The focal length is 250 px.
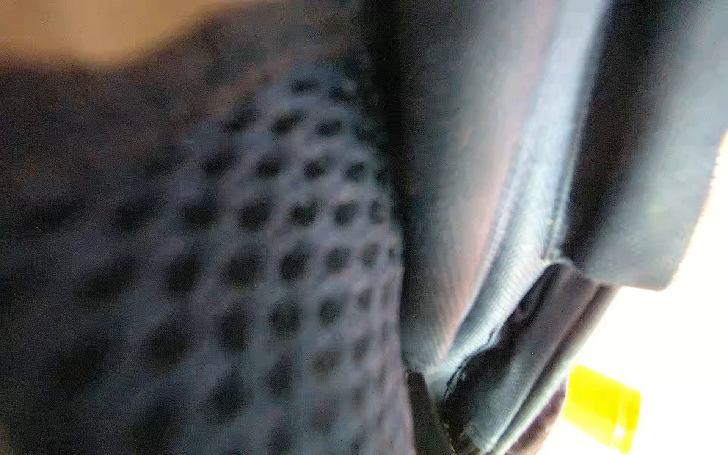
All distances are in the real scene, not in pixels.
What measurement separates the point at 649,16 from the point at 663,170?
26 mm

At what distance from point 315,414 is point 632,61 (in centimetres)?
8.7

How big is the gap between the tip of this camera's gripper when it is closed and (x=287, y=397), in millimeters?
53

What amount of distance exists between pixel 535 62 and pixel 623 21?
0.02 metres

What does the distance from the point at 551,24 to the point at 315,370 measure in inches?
2.96

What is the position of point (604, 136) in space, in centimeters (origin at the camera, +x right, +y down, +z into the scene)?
(5.0, -1.7, 5.3)

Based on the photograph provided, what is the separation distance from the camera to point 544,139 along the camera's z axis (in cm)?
5.4

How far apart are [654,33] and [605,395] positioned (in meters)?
0.56

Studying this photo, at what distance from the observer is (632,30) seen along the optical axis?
0.151ft

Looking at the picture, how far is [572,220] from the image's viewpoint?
0.07 m

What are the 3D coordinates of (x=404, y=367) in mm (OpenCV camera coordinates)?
(12, 41, 77)

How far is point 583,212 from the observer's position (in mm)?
62

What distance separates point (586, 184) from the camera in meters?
0.06

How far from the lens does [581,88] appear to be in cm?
5.2

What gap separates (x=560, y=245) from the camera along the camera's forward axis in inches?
2.78

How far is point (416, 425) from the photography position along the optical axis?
68mm

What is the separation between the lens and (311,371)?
5.1 cm

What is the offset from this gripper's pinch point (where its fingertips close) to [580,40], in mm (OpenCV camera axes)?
(40, -83, -48)

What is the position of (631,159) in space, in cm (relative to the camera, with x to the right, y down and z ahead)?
(5.3, -1.2, 5.1)
